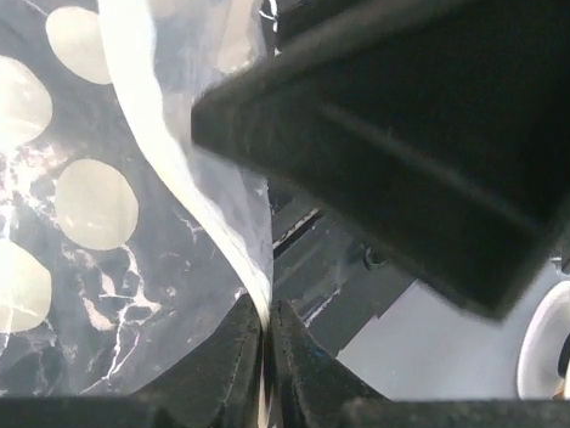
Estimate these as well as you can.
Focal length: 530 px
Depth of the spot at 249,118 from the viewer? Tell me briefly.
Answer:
Its depth is about 111 millimetres.
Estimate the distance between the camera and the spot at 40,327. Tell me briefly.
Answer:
Maybe 273 millimetres.
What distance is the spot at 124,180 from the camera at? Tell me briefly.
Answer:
294 millimetres or so.
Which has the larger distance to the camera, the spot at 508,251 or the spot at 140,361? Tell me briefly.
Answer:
I think the spot at 140,361.
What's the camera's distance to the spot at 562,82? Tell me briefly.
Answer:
I'd say 83 millimetres.
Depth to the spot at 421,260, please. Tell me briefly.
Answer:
The camera is 107 millimetres from the spot at 421,260.
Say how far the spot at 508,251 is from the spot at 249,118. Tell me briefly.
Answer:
About 57 millimetres.
